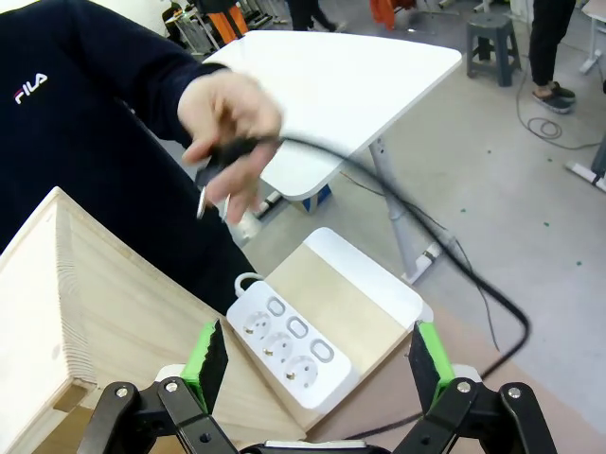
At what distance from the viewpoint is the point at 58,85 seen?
0.32 metres

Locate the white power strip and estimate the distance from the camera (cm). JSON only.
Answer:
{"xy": [284, 340], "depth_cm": 37.9}

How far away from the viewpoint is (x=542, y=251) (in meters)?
1.25

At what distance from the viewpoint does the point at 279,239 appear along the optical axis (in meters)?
1.87

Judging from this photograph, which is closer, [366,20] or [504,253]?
[504,253]

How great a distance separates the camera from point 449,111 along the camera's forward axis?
1969mm

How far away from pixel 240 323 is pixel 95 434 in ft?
1.16

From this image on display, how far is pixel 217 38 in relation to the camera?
13.596 feet

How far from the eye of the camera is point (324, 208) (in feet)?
6.14

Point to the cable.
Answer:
(445, 251)

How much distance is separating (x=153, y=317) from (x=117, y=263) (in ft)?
0.19

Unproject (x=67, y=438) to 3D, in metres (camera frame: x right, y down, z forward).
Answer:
(-0.128, 0.110, 0.130)

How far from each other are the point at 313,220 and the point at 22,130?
1605 mm

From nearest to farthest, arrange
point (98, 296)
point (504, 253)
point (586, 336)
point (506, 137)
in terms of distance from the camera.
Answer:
1. point (98, 296)
2. point (586, 336)
3. point (504, 253)
4. point (506, 137)

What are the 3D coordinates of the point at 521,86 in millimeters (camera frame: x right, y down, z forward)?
(1492, -1031, 1856)

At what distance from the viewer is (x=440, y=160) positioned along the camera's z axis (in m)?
1.76

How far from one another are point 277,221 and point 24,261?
1.76 m

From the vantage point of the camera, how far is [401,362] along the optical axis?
1.288ft

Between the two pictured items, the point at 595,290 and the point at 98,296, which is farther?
the point at 595,290
